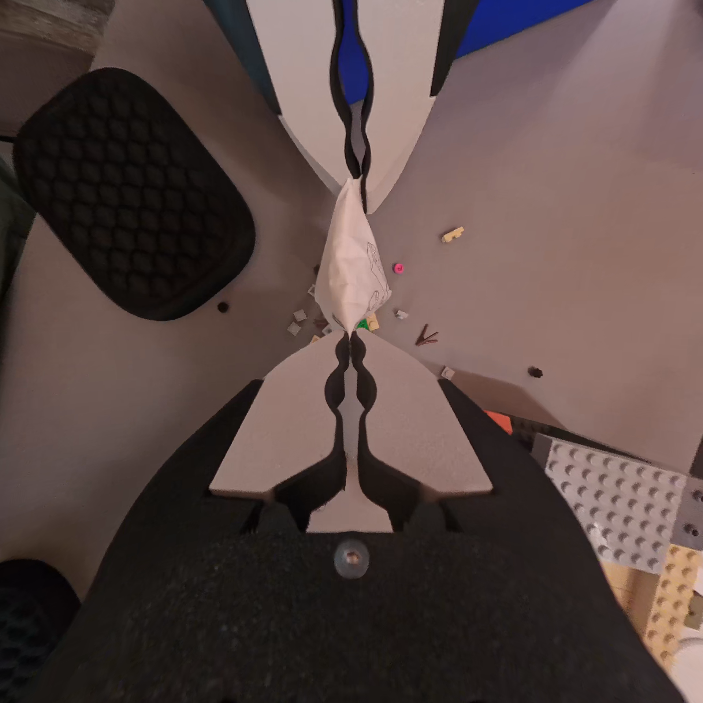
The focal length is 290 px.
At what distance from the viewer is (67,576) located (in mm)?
236

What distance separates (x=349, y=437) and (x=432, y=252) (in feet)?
0.530

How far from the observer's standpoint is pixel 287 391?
91mm

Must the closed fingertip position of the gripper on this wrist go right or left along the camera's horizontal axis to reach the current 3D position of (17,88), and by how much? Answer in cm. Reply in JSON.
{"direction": "left", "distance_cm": 30.6}

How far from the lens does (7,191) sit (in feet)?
0.754

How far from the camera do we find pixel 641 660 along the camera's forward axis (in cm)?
4.2

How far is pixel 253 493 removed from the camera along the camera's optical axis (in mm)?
63

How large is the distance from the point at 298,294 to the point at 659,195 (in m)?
0.295

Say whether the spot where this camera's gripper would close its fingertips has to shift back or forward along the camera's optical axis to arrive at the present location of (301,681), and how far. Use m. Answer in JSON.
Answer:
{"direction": "back", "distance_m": 0.106}

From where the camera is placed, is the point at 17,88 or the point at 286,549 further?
the point at 17,88

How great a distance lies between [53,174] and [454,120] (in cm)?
30.4

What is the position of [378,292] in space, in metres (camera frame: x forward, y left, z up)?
(0.149, -0.013, 0.030)

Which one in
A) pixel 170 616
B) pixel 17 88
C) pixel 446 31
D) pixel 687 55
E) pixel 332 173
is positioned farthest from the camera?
pixel 17 88

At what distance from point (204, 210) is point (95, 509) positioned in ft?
0.818

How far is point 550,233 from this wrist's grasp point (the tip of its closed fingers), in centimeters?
20.0

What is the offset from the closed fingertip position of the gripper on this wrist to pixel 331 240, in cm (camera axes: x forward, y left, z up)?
(-1.0, 0.9, 4.2)

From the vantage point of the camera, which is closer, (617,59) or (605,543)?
(605,543)

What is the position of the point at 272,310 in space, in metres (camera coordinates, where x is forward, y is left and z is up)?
(0.235, 0.063, 0.033)

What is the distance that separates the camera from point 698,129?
9.13 inches

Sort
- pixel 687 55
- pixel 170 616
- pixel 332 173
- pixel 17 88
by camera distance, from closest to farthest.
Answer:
pixel 170 616
pixel 332 173
pixel 687 55
pixel 17 88

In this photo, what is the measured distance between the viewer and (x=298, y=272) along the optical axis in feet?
0.771

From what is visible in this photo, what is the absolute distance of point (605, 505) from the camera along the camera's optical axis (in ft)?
0.451

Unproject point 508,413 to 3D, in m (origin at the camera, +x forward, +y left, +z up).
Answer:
(0.235, -0.124, -0.050)

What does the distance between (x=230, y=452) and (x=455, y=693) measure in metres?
0.058

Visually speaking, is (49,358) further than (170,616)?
Yes

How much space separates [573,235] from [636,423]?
0.157 meters

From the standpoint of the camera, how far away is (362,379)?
0.328 feet
